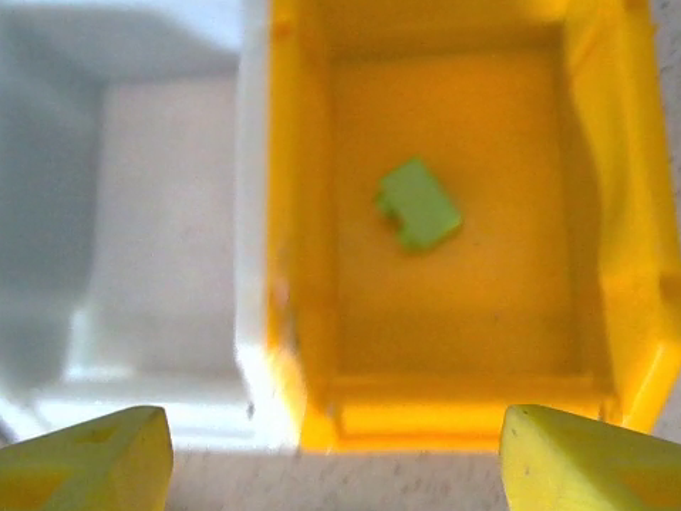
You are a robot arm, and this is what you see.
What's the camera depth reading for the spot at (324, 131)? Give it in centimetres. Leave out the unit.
23.1
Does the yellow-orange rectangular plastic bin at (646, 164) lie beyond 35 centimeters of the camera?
no
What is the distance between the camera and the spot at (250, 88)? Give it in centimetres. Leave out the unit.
18.4
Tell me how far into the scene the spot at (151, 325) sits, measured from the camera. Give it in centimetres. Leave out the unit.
25.9
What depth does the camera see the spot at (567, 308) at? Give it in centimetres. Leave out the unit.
23.2
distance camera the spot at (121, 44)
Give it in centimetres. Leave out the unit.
23.6
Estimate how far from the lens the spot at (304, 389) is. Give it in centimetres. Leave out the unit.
18.4
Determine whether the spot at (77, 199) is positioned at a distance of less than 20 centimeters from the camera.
no
